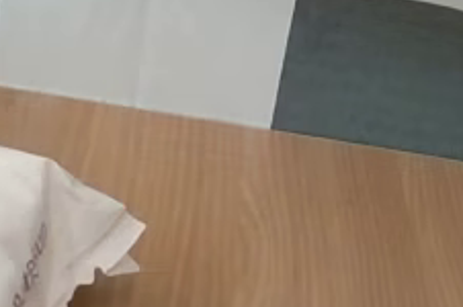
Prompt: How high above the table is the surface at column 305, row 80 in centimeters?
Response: ~3.0 cm

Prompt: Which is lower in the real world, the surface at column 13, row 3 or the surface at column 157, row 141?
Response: the surface at column 157, row 141

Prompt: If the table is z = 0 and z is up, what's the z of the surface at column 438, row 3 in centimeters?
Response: ~8.4 cm

